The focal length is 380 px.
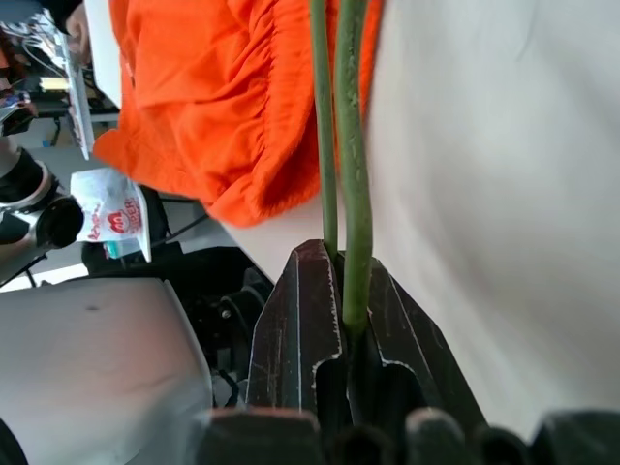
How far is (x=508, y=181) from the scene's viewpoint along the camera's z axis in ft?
0.309

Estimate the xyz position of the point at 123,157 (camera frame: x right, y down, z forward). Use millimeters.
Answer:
(-174, -72, 364)

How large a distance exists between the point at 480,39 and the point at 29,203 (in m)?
0.465

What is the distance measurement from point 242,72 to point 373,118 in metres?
0.060

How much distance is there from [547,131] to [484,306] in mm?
49

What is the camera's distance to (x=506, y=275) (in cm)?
9.9

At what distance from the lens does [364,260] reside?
6.3 cm

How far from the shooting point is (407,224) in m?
0.125

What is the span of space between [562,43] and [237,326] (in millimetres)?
300

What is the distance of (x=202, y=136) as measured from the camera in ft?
0.581

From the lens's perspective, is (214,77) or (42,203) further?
(42,203)

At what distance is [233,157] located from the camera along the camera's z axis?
0.541 ft

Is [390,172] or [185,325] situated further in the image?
[185,325]

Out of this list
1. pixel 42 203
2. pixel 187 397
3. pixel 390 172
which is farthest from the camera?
pixel 42 203

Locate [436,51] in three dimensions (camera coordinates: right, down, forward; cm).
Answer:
(3.5, -4.9, 10.2)

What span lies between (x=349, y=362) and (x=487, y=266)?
0.192 feet

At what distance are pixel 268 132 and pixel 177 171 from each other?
152mm

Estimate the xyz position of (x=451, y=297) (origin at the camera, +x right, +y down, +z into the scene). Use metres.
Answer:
(0.044, 0.020, 0.115)

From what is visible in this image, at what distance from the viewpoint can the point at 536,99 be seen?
85 millimetres

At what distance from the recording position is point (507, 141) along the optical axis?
0.092 m

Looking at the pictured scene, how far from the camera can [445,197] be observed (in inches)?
4.31

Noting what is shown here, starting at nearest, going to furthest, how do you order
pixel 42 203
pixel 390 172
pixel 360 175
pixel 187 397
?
pixel 360 175
pixel 390 172
pixel 187 397
pixel 42 203

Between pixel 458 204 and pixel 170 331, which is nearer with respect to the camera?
pixel 458 204
